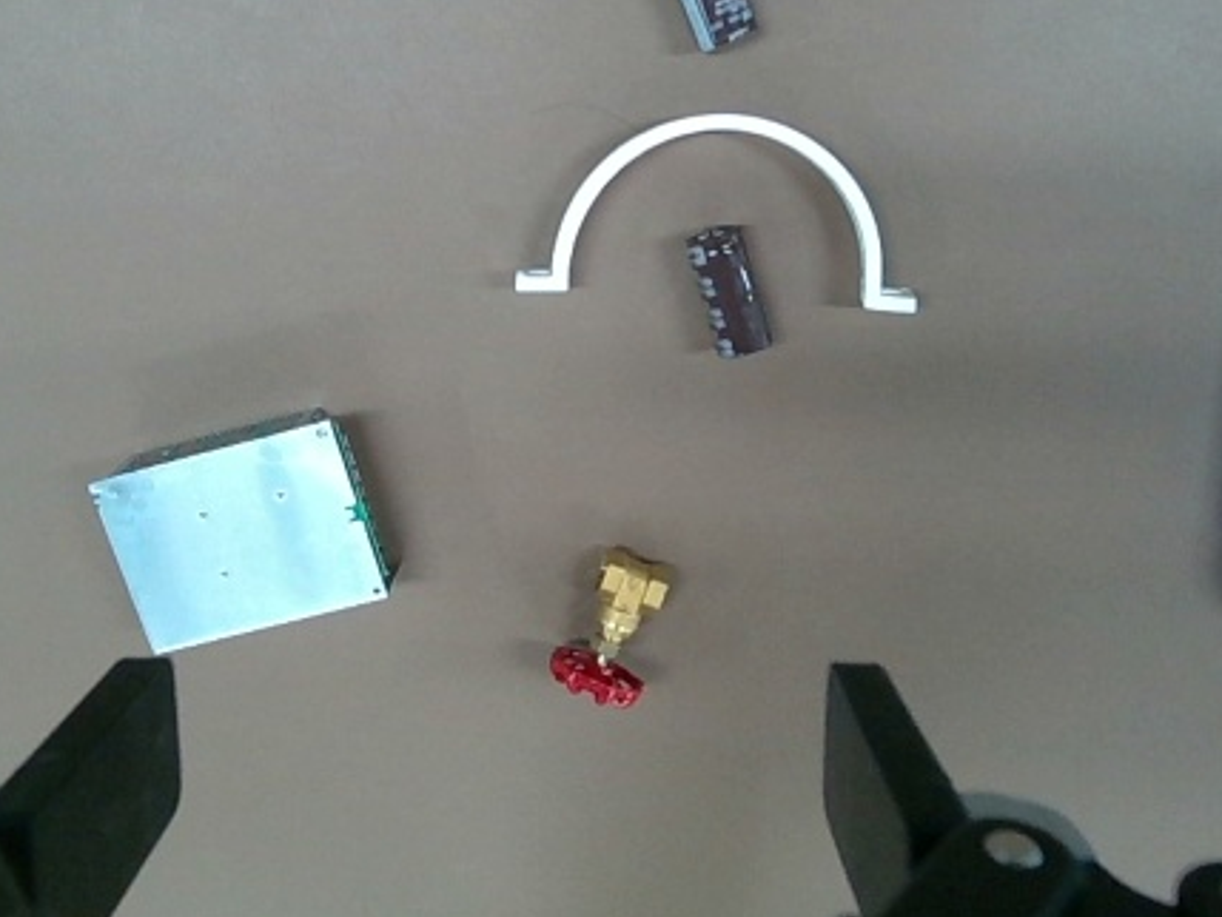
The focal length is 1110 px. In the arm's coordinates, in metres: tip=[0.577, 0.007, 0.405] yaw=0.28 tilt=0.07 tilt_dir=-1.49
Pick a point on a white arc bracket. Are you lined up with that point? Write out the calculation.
White arc bracket: pixel (534, 280)
Where the gripper would land: (561, 301)
Gap right in the image ~ -0.013 m
Gap up in the image ~ 0.014 m
Image right, in the arm's axes = (cos(yaw), sin(yaw)) = (cos(0.28), sin(0.28)) = (0.961, 0.276)
Image up, in the arm's axes = (-sin(yaw), cos(yaw)) = (-0.276, 0.961)
Move = gap right * image right + gap up * image up = -0.013 * (0.961, 0.276) + 0.014 * (-0.276, 0.961) = (-0.016, 0.010) m
Goal = tip + move = (0.577, 0.007) + (-0.016, 0.010) = (0.561, 0.017) m
Distance to move = sqrt((-0.016)**2 + 0.010**2) = 0.019 m
Lined up (within 0.02 m)? 0.019 < 0.02, so yes
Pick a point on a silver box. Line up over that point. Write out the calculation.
Silver box: pixel (240, 533)
Where the gripper would land: (561, 301)
Gap right in the image ~ -0.165 m
Gap up in the image ~ -0.111 m
Image right, in the arm's axes = (cos(yaw), sin(yaw)) = (cos(0.28), sin(0.28)) = (0.961, 0.276)
Image up, in the arm's axes = (-sin(yaw), cos(yaw)) = (-0.276, 0.961)
Move = gap right * image right + gap up * image up = -0.165 * (0.961, 0.276) + (-0.111) * (-0.276, 0.961) = (-0.128, -0.152) m
Goal = tip + move = (0.577, 0.007) + (-0.128, -0.152) = (0.449, -0.145) m
Distance to move = sqrt((-0.128)**2 + (-0.152)**2) = 0.199 m
Lined up before the move (within 0.02 m)? 0.199 >= 0.02, so no
